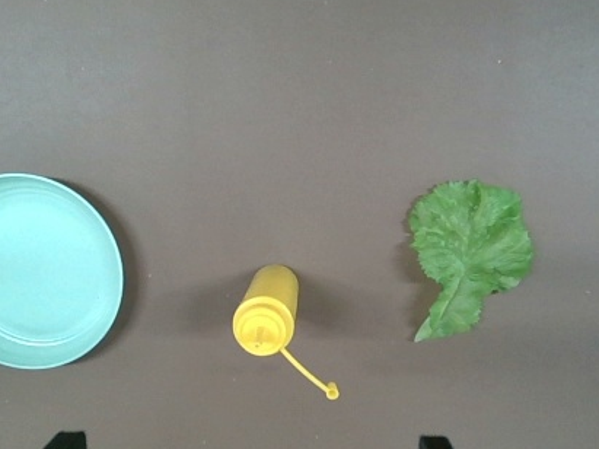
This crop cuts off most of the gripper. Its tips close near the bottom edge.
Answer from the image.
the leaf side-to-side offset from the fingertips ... right 0.189 m
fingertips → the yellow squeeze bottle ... 0.261 m
